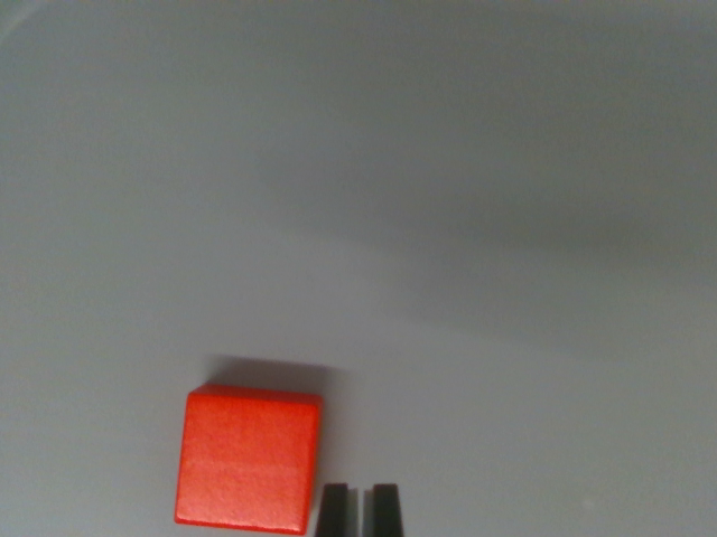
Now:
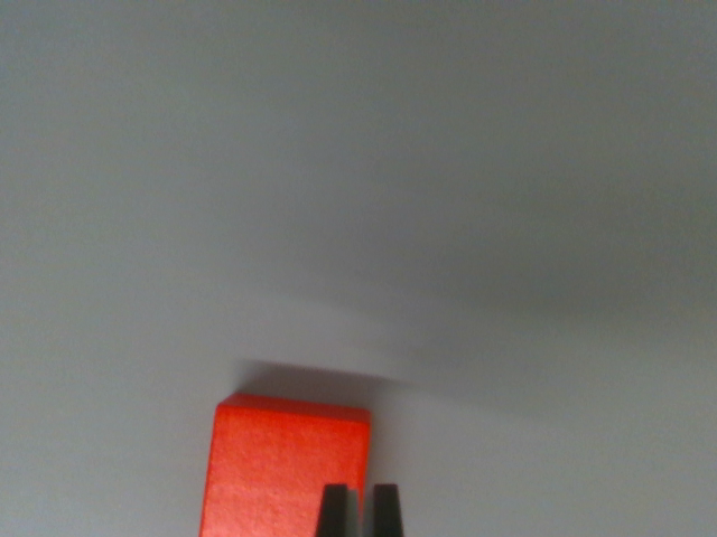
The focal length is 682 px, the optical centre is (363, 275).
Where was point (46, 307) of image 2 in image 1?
[40, 312]
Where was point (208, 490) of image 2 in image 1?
[182, 465]
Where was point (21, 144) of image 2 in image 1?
[15, 172]
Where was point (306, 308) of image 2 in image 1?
[265, 309]
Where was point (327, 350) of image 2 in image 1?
[284, 345]
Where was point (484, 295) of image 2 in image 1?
[417, 296]
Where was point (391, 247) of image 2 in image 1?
[337, 256]
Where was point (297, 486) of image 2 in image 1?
[257, 459]
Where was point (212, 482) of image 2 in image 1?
[185, 458]
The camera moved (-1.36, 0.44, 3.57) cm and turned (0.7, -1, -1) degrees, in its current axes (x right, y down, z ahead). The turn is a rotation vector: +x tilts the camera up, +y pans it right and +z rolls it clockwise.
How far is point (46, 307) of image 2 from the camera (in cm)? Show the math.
Same point in image 1: (40, 312)
Lens distortion: small
Corrected for the turn = (40, 312) rotated by (-0.7, 1, 1) degrees = (54, 315)
Shift in x = 54 - 46 = 8 px, too small to triangulate
Estimated depth ~ 21.4 cm
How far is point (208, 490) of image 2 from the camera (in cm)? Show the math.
Same point in image 1: (182, 465)
Lens distortion: small
Corrected for the turn = (182, 465) rotated by (-0.7, 1, 1) degrees = (191, 470)
Shift in y = 470 - 490 = -20 px
Pixels from centre = 470 - 275 = 195 px
Depth = (focal length * move down - pixels from centre * move ahead) / shift = (682 * 0.44 - 195 * 3.57) / (-20) = (300.08 - 696.15) / (-20) = -396.07 / (-20) = 19.8 cm
